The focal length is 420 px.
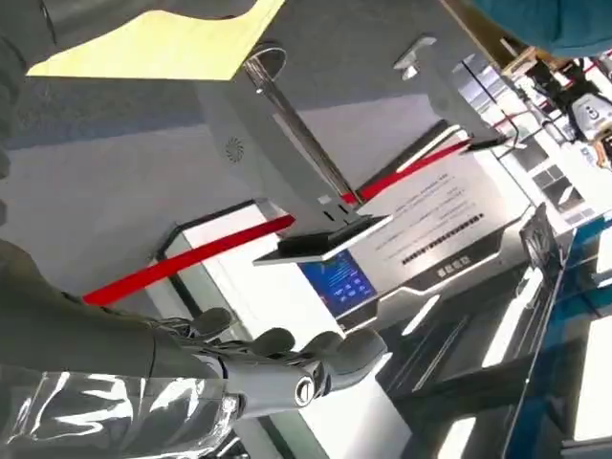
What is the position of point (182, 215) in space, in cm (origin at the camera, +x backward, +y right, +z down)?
(-328.8, -100.1, -11.2)

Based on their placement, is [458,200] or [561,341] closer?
[561,341]

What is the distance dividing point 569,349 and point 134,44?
3883 millimetres

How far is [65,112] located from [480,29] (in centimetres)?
213.8

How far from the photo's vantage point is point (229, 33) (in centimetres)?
55.0

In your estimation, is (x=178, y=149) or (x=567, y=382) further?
(x=567, y=382)

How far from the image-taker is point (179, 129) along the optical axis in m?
2.21

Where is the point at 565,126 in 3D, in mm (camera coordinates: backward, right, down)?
(-3853, 2342, -931)

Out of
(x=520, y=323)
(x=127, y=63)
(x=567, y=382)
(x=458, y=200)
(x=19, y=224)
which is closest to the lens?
(x=127, y=63)

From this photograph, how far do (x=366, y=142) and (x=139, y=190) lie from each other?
290.0 centimetres

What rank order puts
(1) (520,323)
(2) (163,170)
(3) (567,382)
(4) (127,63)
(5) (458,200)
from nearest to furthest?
(4) (127,63), (2) (163,170), (3) (567,382), (1) (520,323), (5) (458,200)

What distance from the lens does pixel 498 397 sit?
133.88 inches

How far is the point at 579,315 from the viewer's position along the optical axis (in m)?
3.68

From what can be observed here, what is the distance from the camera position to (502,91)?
496.9 cm

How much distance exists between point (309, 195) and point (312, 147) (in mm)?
636

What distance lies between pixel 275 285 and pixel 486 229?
3.99 m

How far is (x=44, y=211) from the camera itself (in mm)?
2083

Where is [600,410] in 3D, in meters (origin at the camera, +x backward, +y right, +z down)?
(-2.345, 1.619, 1.001)

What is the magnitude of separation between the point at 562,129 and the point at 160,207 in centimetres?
360.0

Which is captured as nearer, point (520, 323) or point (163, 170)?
point (163, 170)

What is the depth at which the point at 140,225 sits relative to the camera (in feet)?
9.62

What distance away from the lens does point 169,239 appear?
11.725ft

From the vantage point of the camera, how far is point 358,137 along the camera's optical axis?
4.37 m
